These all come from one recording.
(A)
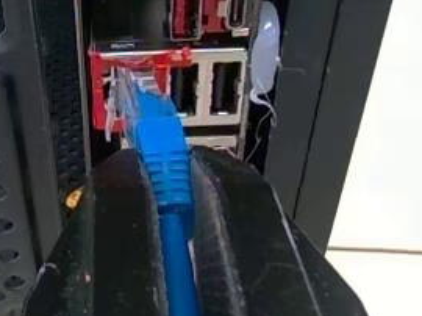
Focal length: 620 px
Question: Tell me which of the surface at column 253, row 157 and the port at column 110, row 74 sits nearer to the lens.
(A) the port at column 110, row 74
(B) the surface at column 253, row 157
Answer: A

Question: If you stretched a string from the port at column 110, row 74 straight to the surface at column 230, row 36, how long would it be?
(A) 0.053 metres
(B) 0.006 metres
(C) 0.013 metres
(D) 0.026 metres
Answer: D

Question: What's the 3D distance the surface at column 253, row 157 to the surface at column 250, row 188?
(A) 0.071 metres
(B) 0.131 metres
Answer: A

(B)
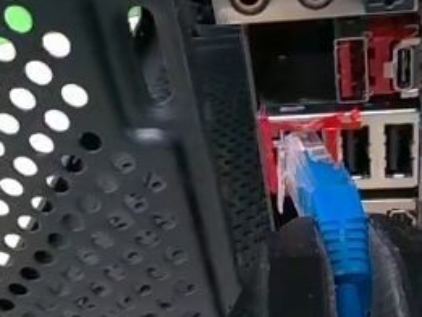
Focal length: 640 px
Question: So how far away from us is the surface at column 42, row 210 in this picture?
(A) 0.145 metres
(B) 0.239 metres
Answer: A

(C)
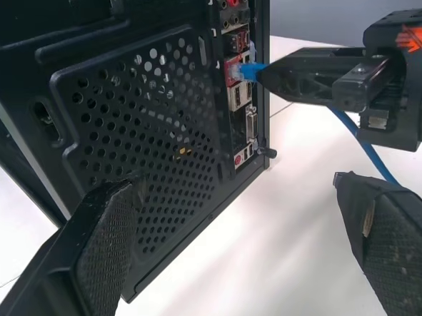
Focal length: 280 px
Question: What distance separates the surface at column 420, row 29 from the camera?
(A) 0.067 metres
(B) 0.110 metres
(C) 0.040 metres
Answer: B

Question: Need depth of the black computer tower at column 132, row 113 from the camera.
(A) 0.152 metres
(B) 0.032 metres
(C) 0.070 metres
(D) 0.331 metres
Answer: A

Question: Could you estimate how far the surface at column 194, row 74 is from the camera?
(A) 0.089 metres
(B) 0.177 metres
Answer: B

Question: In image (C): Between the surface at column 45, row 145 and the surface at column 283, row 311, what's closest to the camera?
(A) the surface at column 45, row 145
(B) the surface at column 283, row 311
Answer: A

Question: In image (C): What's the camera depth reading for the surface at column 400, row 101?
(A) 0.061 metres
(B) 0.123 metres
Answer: B

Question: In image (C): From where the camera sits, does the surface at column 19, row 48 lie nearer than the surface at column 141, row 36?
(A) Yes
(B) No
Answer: A

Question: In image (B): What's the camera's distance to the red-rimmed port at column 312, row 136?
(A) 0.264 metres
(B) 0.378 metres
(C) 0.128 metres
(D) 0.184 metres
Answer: C

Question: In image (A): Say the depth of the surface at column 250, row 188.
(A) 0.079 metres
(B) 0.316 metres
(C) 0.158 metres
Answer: A

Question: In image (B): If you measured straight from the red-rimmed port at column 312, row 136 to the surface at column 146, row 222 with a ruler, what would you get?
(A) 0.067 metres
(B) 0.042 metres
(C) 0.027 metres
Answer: B

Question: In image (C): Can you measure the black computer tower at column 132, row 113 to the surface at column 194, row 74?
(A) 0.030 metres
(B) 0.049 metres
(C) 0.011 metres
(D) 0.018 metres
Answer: B

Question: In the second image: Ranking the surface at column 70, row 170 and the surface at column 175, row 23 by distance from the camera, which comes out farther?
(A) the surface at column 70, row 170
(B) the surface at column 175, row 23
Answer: A

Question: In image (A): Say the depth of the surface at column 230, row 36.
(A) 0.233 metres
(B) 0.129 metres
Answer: B

